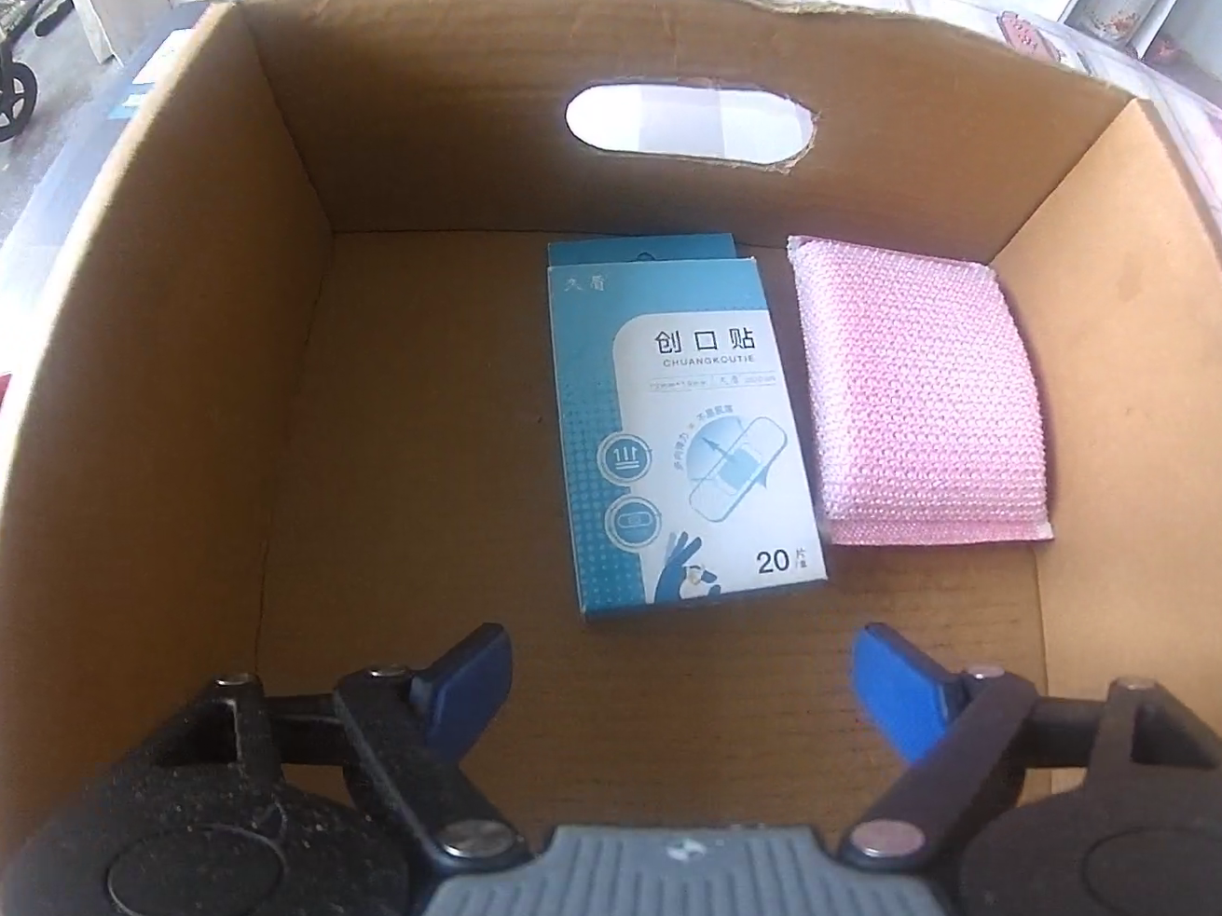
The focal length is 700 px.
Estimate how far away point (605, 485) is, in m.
0.200
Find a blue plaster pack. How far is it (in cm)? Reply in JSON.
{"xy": [689, 496], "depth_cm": 20.3}
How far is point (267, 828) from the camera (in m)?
0.054
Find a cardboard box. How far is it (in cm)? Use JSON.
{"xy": [275, 449], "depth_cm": 20.1}
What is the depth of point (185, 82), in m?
0.120
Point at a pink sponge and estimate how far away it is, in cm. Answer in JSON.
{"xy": [922, 382], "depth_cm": 21.7}
